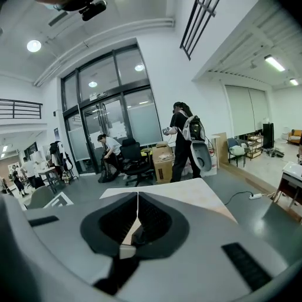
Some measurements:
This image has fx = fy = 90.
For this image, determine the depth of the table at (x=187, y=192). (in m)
It's roughly 0.45 m from the lens.
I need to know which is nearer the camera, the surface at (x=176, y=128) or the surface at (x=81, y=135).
The nearer one is the surface at (x=176, y=128).
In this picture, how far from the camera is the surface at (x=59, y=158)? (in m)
It's roughly 1.88 m from the lens.
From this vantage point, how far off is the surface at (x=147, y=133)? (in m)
Roughly 2.37 m.
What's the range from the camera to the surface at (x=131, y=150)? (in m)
Roughly 1.91 m from the viewpoint.
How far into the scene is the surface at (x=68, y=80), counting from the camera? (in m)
Close to 1.89 m.
